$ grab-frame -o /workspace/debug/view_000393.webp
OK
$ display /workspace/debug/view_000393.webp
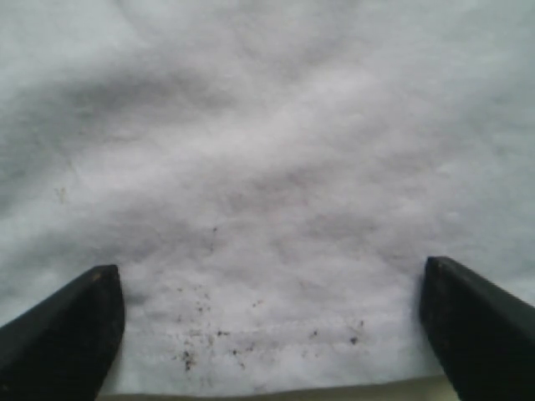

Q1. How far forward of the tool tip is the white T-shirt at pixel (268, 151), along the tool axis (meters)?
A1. 0.014 m ahead.

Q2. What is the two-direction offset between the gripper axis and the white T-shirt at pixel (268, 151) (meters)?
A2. You'd go 0.001 m left and 0.038 m up.

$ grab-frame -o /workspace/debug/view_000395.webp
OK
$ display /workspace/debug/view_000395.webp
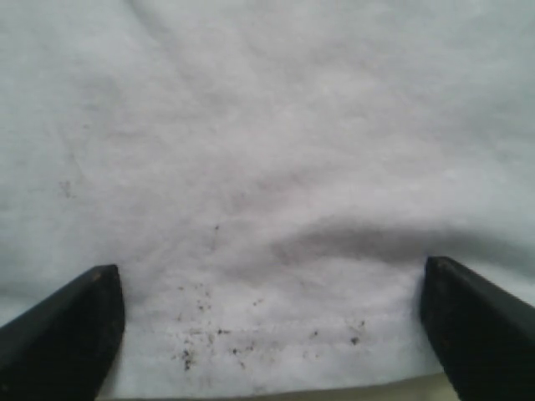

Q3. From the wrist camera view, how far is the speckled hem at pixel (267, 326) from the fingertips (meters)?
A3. I estimate 0.012 m.

